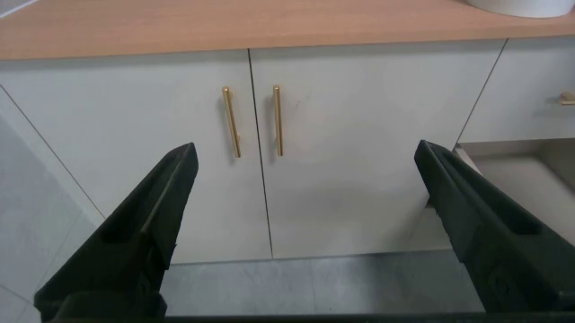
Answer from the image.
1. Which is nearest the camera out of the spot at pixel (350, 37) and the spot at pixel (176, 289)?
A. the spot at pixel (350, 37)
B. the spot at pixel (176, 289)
A
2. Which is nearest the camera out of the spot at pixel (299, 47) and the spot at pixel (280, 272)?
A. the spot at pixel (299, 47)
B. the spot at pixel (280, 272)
A
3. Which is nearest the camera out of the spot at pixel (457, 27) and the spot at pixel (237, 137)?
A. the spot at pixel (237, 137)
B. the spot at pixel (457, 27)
B
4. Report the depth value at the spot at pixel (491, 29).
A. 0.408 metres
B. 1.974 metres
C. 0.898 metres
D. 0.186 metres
A
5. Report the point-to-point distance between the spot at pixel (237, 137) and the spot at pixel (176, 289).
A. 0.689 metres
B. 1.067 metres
A
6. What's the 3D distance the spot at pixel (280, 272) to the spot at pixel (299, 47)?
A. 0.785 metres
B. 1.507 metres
A
